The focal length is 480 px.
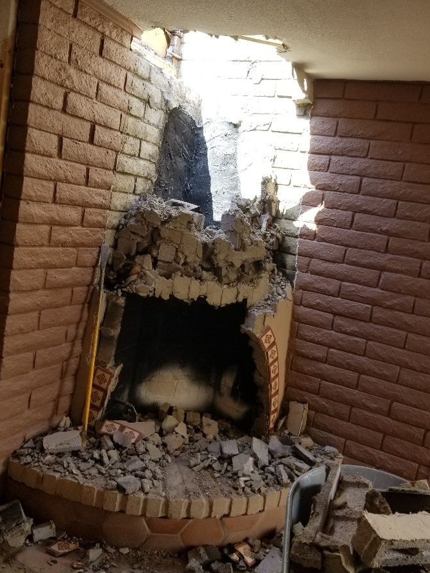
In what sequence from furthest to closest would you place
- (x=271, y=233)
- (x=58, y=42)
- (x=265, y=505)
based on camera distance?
(x=271, y=233), (x=265, y=505), (x=58, y=42)

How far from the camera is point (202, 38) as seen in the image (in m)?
3.81

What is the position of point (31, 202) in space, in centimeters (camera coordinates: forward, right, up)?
(247, -96, 44)

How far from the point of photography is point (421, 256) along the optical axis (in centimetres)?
314

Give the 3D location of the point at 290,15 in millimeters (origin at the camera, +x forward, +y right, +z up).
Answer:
(2379, 382, 1364)

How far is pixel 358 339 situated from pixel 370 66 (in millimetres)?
1791

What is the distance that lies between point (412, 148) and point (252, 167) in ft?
3.75

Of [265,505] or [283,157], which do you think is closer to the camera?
[265,505]

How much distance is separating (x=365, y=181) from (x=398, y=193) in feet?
0.77

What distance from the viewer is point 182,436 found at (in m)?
3.36

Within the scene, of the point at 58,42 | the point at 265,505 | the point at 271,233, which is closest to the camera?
the point at 58,42

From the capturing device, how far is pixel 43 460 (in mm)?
2766

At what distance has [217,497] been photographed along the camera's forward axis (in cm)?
284

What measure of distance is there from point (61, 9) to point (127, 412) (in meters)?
2.55

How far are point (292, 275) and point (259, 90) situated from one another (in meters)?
1.45

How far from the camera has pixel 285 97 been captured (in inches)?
139

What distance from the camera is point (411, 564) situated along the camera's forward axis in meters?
1.74

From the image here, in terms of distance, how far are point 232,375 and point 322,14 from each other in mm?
2480

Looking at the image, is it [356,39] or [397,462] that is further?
[397,462]

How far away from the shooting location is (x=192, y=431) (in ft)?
11.5

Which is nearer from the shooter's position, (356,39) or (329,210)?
(356,39)

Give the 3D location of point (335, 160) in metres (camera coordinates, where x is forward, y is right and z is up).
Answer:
(3.38, 0.85, 0.89)

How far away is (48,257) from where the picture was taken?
265cm
